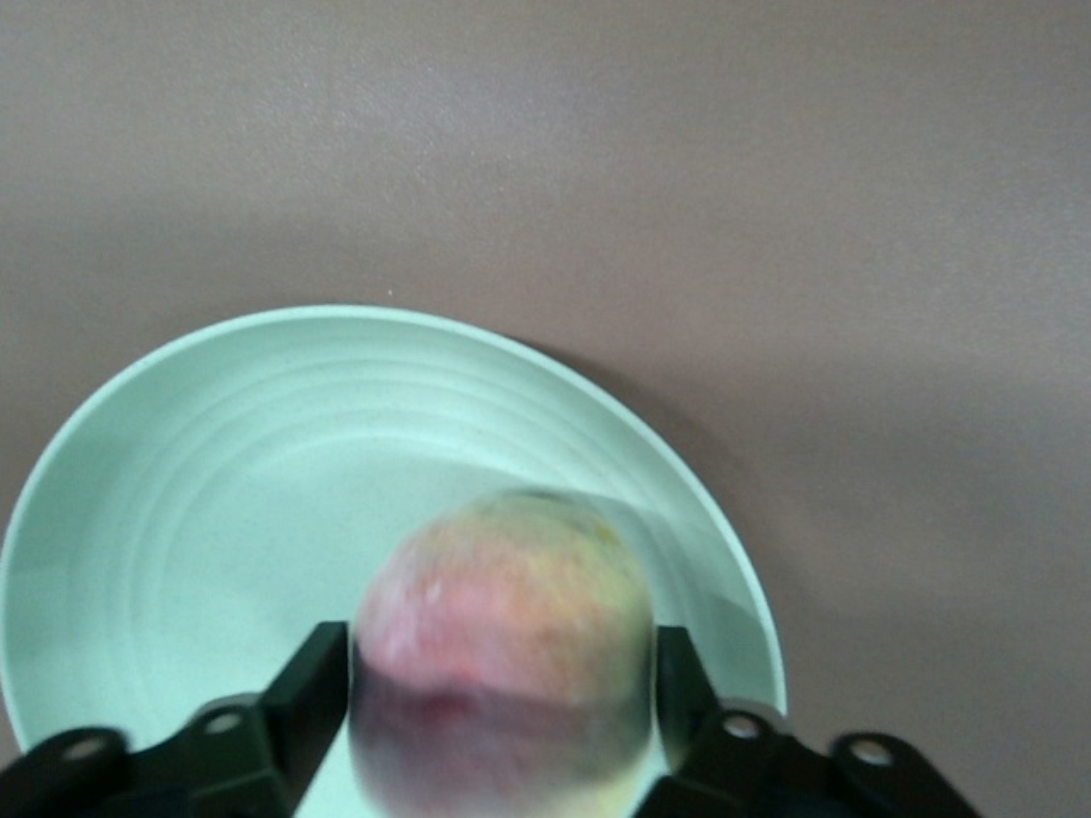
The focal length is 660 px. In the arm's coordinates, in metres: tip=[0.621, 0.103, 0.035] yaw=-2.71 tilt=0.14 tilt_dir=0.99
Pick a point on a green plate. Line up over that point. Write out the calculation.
Green plate: pixel (217, 503)
Spot straight below the gripper: (506, 651)
Offset right in the image: about -0.091 m
Offset up in the image: about 0.028 m
Image right, in the arm's axes = (cos(yaw), sin(yaw)) = (cos(-2.71), sin(-2.71)) = (-0.908, -0.418)
Image up, in the arm's axes = (-sin(yaw), cos(yaw)) = (0.418, -0.908)
Move = offset right * image right + offset up * image up = -0.091 * (-0.908, -0.418) + 0.028 * (0.418, -0.908) = (0.094, 0.013) m
Goal = tip + move = (0.621, 0.103) + (0.094, 0.013) = (0.715, 0.116) m
Distance to move = sqrt(0.094^2 + 0.013^2) = 0.095 m
Lined up before moving (within 0.02 m)? 0.095 >= 0.02, so no
